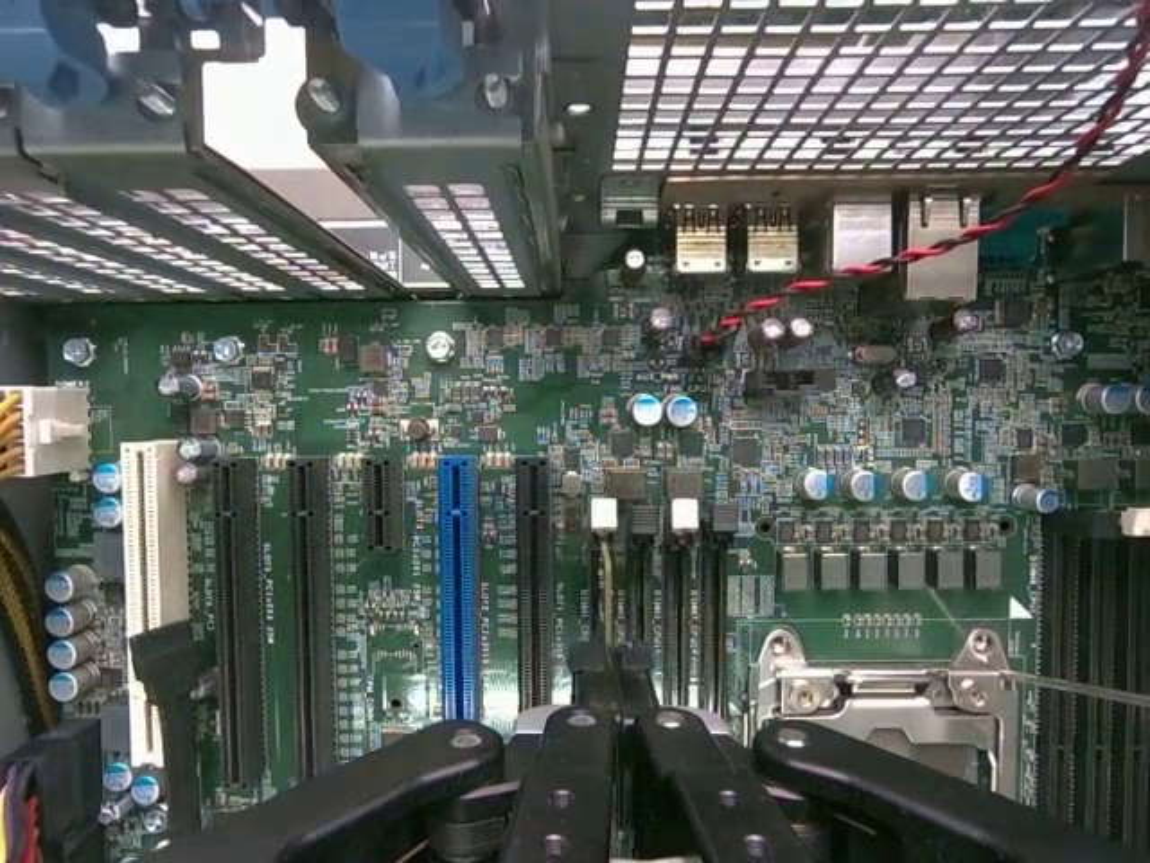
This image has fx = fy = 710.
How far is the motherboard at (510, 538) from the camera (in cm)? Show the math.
Real size ≈ 27.3 cm
Edge pixels: (60, 557), (1039, 517)
Apparent size = √((1039 - 60)² + (557 - 517)²) = 980 px
Distance = focal length · real size / apparent size = 710 · 27.3 / 980 = 19.8 cm
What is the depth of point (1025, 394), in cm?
19.3
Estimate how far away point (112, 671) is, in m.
0.198
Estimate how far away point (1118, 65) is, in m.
0.107
